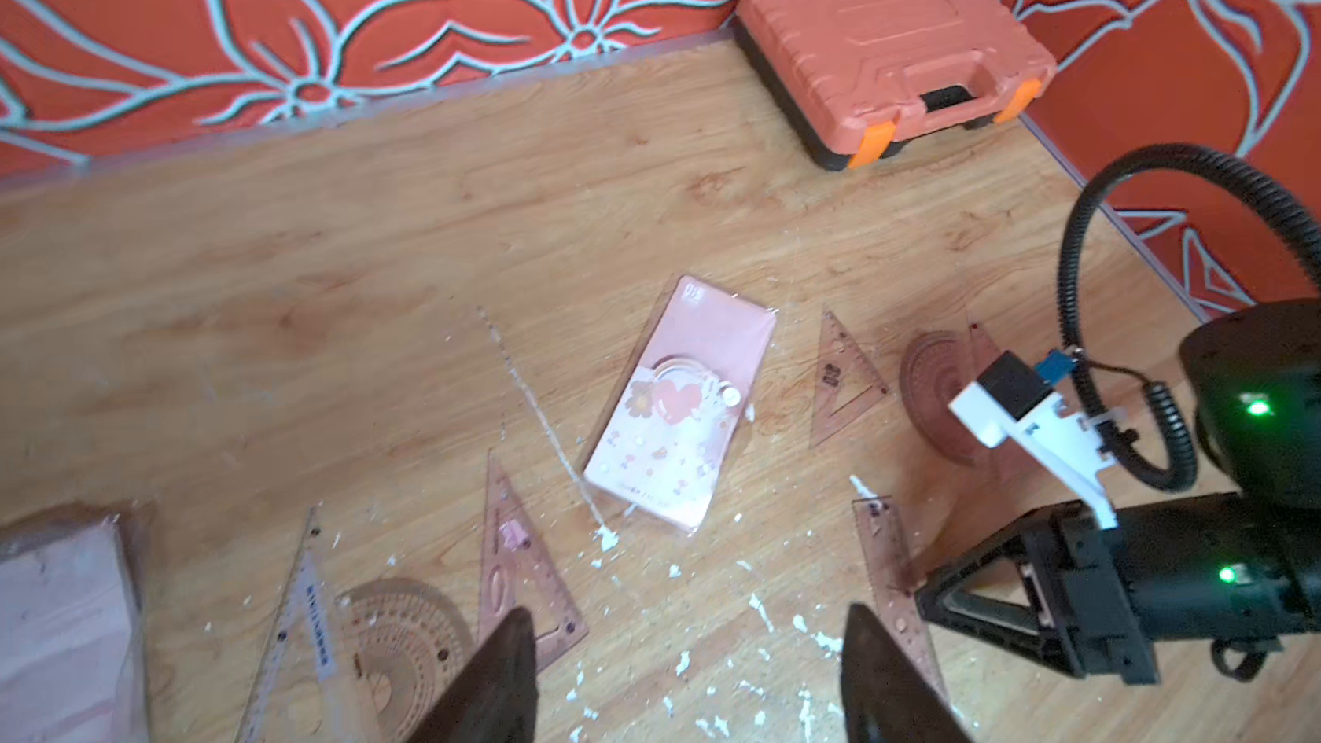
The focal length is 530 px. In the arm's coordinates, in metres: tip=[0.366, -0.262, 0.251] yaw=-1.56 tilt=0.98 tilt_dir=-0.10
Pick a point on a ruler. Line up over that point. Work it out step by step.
Ruler: at (304, 733)
Where the gripper would land: (619, 640)
Offset right in the picture: about -0.153 m
Offset up in the picture: about -0.037 m
Picture right, in the arm's axes = (cos(yaw), sin(yaw)) = (cos(-1.56), sin(-1.56)) = (0.011, -1.000)
Picture up, in the arm's axes = (-sin(yaw), cos(yaw)) = (1.000, 0.011)
Move = offset right * picture right + offset up * picture up = -0.153 * (0.011, -1.000) + (-0.037) * (1.000, 0.011) = (-0.039, 0.153) m
Target = tip + move = (0.366, -0.262) + (-0.039, 0.153) = (0.327, -0.109) m
Distance to move = sqrt((-0.039)^2 + 0.153^2) = 0.158 m
Lined up before the move (within 0.02 m)? 0.158 >= 0.02, so no
